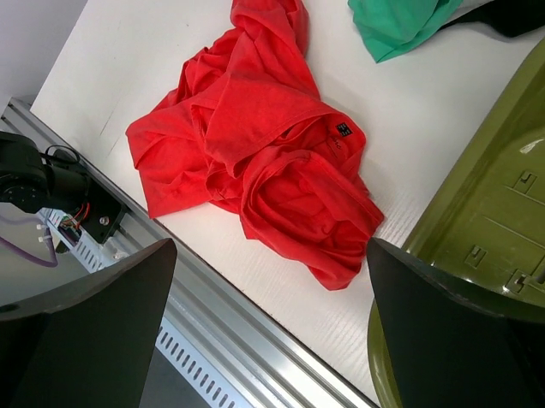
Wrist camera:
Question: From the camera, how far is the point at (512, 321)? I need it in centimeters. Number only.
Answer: 6.2

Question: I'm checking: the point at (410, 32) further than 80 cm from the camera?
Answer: no

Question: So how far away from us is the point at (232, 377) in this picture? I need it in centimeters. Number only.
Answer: 38.4

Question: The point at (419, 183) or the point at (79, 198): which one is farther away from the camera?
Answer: point at (79, 198)

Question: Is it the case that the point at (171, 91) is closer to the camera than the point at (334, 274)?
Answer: no

